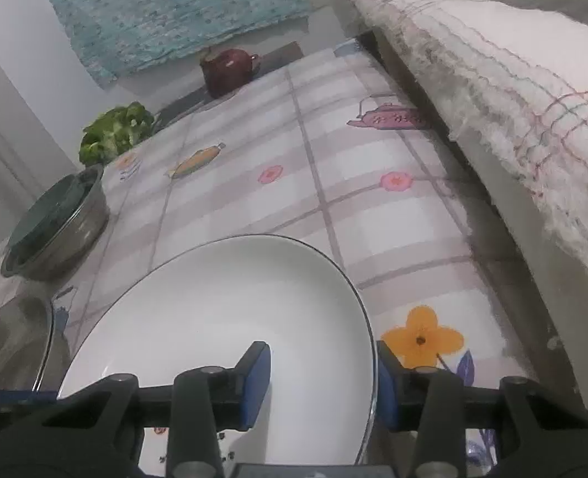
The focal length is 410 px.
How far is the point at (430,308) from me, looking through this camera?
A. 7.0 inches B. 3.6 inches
A.

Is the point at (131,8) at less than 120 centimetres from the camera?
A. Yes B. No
B.

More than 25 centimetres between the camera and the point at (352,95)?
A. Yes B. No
A.

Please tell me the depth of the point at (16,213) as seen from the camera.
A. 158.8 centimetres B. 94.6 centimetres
A.

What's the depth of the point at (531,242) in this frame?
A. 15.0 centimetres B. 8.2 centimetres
A.

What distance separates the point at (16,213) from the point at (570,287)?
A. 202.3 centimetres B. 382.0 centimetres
A.

